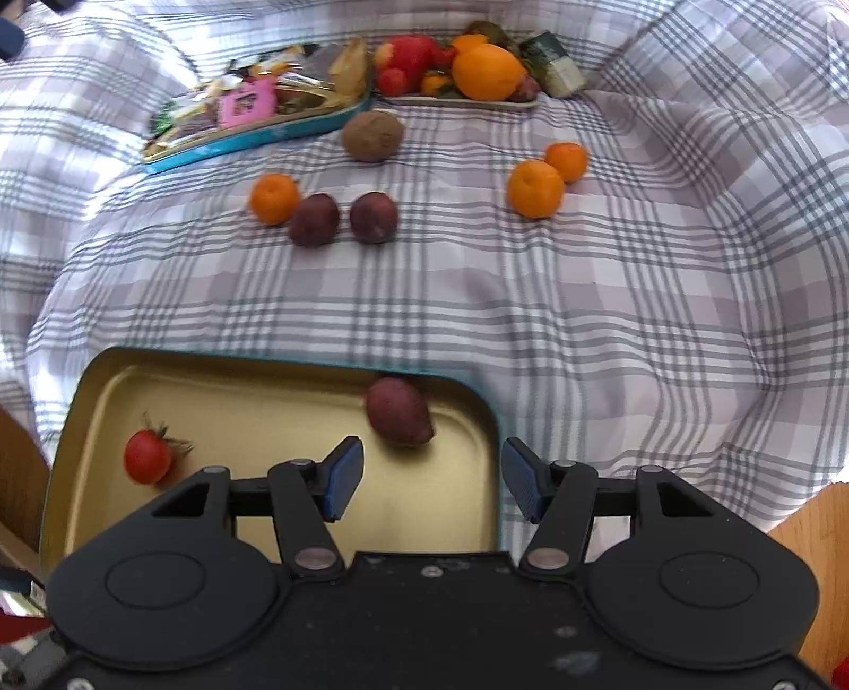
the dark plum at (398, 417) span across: 3.5 cm
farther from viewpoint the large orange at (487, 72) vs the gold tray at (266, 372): The large orange
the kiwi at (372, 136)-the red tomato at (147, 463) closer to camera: The red tomato
